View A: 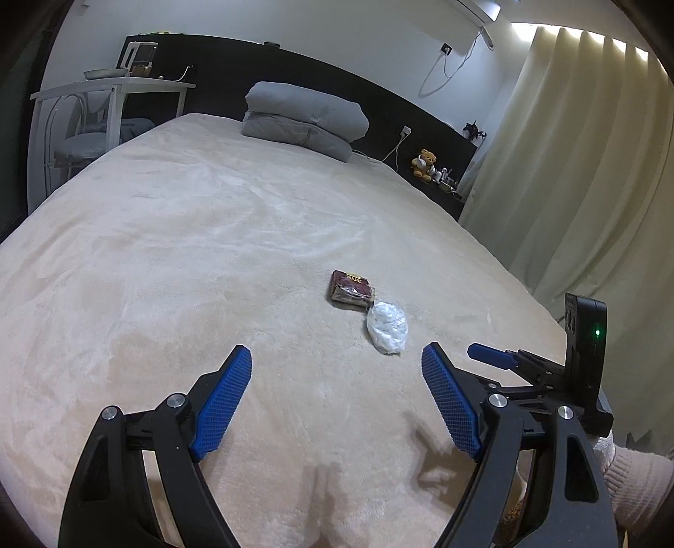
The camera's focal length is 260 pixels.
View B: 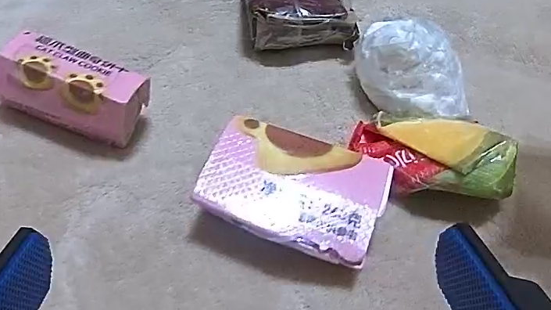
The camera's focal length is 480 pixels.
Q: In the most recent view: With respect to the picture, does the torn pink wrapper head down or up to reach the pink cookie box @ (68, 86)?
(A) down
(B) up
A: B
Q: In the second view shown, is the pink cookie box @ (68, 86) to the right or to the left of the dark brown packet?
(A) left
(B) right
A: A
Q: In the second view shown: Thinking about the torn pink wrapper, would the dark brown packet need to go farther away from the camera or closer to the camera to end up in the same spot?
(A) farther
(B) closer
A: B
